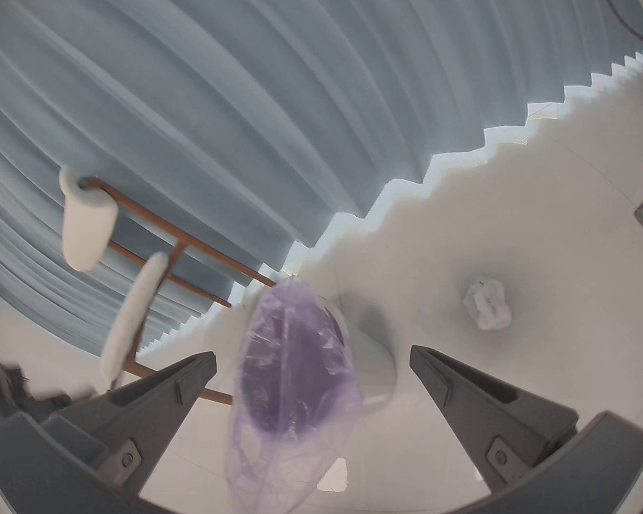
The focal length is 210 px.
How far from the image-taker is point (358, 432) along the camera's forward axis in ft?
1.223

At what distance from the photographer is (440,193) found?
559 mm

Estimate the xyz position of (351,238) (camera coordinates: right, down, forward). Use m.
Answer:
(0.102, -0.060, 0.704)

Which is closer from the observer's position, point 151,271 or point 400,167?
point 151,271

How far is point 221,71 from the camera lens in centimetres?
35.3

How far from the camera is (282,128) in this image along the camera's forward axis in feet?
1.480

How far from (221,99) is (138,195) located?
38.2 cm

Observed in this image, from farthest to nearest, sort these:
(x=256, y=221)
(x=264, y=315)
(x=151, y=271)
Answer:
1. (x=256, y=221)
2. (x=151, y=271)
3. (x=264, y=315)

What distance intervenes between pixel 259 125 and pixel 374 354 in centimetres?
60.3

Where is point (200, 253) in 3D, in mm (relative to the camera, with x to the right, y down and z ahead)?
(-461, -12, 737)

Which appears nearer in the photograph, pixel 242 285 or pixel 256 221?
pixel 256 221

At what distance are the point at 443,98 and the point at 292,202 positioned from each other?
52.0 centimetres

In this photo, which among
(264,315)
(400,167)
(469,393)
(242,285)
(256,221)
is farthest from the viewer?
(242,285)

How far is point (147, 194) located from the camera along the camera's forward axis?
507 millimetres

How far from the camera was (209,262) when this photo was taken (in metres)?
0.772

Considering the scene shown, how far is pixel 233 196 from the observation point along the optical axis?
0.640m

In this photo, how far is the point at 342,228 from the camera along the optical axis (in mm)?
764

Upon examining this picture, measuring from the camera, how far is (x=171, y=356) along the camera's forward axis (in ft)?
3.710

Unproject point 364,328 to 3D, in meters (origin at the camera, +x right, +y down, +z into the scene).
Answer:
(0.107, 0.178, 0.511)

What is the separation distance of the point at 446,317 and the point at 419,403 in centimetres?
18.0

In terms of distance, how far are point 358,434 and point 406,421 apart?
10.8cm

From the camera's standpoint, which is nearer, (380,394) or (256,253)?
(380,394)

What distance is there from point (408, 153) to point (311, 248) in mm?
471
